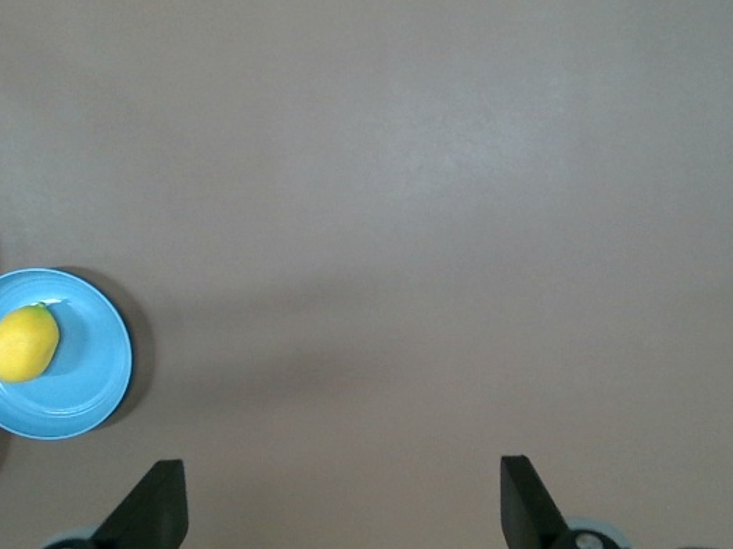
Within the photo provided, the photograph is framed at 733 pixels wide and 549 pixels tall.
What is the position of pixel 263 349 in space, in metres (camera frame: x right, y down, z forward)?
(-0.119, 0.087, 0.626)

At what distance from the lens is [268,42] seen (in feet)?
1.91

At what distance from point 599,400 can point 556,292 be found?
142mm

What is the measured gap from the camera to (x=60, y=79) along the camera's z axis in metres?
0.59

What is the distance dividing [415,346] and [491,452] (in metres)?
0.16

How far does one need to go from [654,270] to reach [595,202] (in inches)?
4.19

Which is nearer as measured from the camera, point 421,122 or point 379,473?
point 421,122

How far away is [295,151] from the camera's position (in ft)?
1.95

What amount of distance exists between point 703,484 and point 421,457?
347 mm

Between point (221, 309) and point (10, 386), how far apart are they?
26.0cm

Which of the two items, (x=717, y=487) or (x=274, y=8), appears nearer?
(x=274, y=8)

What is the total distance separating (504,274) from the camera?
60.9 centimetres

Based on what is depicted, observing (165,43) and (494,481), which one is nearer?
(165,43)

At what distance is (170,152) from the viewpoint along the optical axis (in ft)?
1.96

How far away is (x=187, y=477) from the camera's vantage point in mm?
650

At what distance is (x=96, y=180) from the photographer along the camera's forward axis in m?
0.60

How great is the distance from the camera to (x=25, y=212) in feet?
2.00

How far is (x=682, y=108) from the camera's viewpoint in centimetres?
58.0

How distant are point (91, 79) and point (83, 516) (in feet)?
1.69

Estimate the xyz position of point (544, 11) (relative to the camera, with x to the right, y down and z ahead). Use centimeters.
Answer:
(19.3, -28.6, 57.0)

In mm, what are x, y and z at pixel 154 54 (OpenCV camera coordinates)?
(-232, -240, 585)
